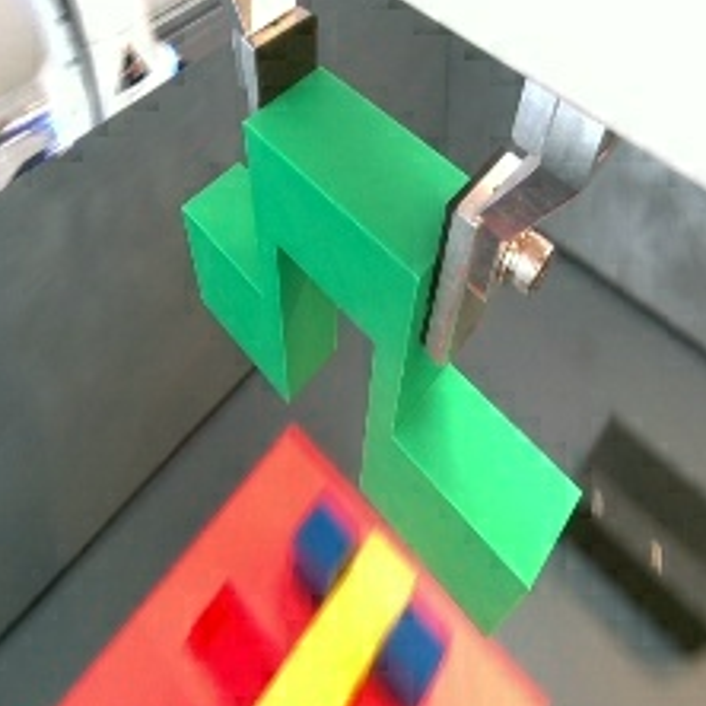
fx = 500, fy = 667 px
Find the distance between the point at (106, 236) and the camera. No need to be exact.
=> 40 cm
Less than 20 cm between the lens and the point at (698, 535)? Yes or no?
=> no
Camera distance of the point at (322, 338)? No need to be exact.
=> 22 cm
Where along the depth axis is the point at (65, 106), counting from the camera? No need to be exact.
=> 51 cm
Between the point at (71, 437) and the point at (704, 380), which is nearer the lens?
=> the point at (71, 437)
I want to know how far the point at (36, 246) is from the camera. No need to be exact.
=> 37 cm
What's the straight distance from the point at (106, 236) over to the point at (71, 437)? No need to be exact.
=> 12 cm
